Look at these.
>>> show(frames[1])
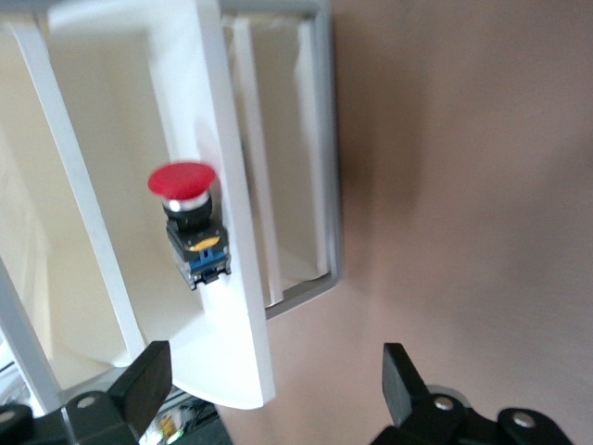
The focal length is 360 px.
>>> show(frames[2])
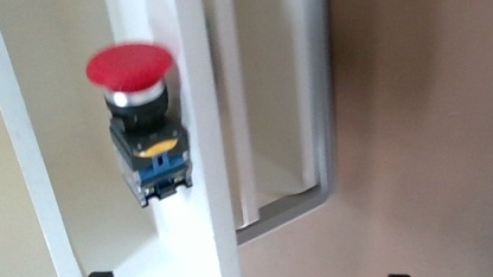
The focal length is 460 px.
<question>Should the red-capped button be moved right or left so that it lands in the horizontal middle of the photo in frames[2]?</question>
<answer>right</answer>
